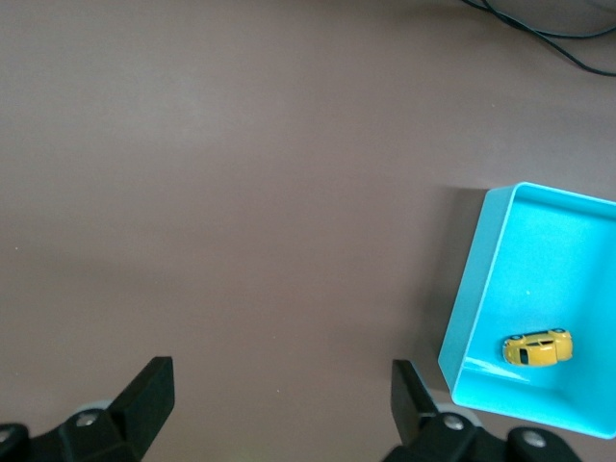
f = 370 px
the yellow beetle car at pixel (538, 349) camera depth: 57.8 cm
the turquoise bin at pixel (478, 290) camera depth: 49.0 cm
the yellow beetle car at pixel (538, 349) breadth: 5.0 cm
